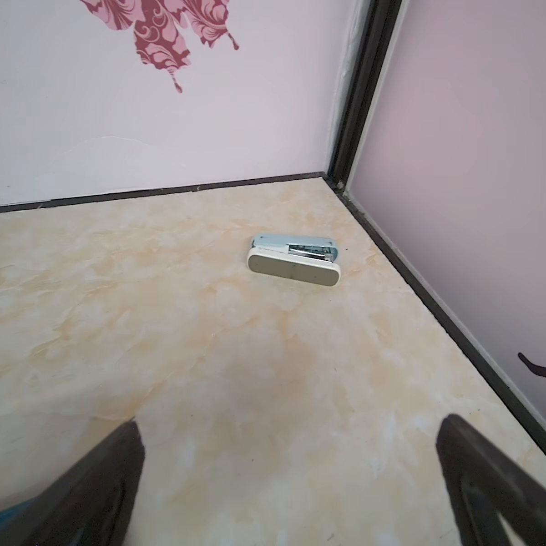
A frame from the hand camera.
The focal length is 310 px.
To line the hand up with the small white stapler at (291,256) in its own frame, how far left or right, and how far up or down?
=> 3 millimeters to the left, 59 millimeters down
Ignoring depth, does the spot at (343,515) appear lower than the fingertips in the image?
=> Yes
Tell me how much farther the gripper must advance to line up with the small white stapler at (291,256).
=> 248 millimeters
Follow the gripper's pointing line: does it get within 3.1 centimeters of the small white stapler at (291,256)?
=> No
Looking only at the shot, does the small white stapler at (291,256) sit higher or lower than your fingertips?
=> Higher
